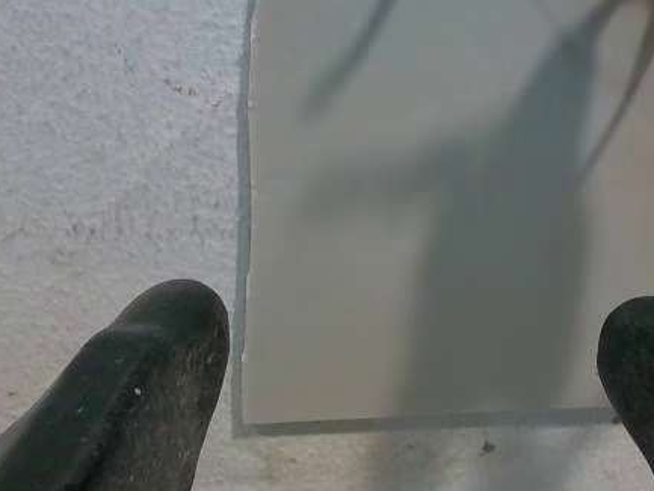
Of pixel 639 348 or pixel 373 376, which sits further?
pixel 373 376

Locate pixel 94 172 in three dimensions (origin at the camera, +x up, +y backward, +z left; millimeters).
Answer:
(20, -180, 65)

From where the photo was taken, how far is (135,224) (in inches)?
7.33

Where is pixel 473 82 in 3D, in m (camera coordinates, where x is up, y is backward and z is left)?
(0.048, -0.180, -0.043)

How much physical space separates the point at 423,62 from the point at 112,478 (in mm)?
145

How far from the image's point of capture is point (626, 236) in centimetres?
20.3

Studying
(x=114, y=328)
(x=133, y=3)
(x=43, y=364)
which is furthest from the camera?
(x=43, y=364)

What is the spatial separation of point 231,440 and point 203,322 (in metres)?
0.133

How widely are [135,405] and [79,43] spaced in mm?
130

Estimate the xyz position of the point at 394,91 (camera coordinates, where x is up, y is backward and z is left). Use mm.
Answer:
(44, -178, -20)

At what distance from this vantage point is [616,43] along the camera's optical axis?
180 mm

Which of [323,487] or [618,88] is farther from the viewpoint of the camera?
[323,487]

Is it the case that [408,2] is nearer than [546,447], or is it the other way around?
[408,2]

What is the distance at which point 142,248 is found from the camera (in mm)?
189

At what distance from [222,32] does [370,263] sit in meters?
0.081

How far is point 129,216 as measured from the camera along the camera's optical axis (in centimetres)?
18.5

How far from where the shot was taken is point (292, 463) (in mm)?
212

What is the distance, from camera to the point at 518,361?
21.8 cm

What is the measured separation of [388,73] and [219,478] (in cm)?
14.5

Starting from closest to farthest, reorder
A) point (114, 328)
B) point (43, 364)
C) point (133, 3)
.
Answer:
1. point (114, 328)
2. point (133, 3)
3. point (43, 364)

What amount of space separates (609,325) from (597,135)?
0.110 meters

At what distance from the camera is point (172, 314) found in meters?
0.087

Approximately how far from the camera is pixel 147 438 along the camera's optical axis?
7.0cm
